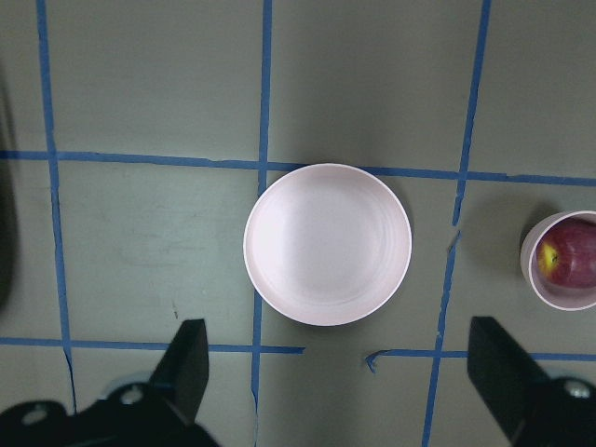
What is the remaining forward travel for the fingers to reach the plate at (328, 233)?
about 14.5in
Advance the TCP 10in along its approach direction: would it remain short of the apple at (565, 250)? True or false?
true
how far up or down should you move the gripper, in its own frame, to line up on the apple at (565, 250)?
2.5in down
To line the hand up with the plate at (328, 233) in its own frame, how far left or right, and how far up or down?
0.3in right, then 2.0in down
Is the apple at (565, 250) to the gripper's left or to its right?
right
